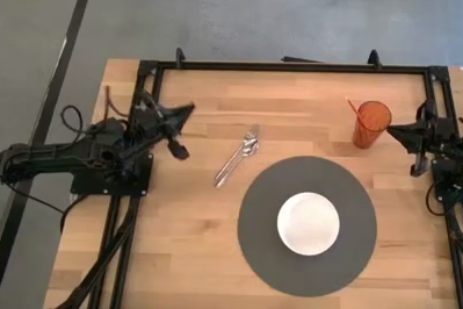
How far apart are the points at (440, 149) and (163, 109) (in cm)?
63.1
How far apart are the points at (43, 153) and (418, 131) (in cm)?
87.6
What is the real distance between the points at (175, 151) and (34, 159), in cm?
33.2
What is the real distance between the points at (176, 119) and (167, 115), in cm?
2.3
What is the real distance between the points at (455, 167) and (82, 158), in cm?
90.0
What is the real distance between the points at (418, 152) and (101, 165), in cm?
73.5
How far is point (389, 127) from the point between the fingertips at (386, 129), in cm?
0.8
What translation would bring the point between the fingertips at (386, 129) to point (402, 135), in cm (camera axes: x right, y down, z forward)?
3.1, 1.3, -1.7
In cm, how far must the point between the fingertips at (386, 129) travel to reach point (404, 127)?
4.0
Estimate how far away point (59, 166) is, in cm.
91.1
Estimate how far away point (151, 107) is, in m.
0.871
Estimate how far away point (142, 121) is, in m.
0.794
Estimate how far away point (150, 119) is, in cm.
80.1
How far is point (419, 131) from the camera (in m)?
0.874
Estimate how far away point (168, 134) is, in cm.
85.0
